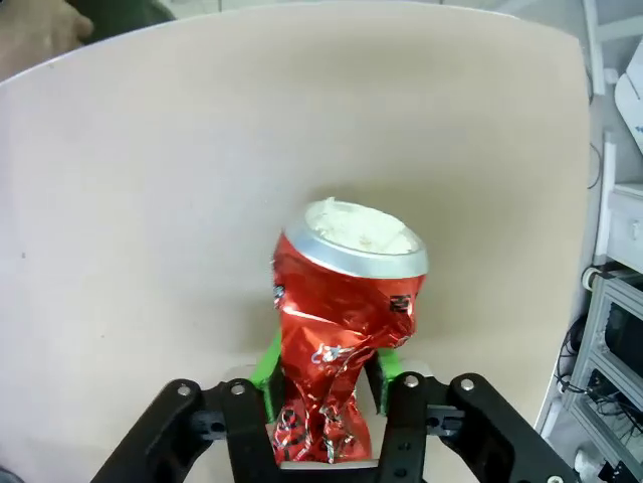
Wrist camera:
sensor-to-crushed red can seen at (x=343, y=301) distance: 110 millimeters.
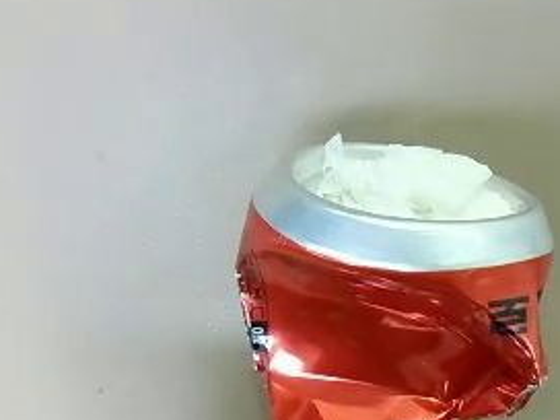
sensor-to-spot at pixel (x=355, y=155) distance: 126 millimeters.
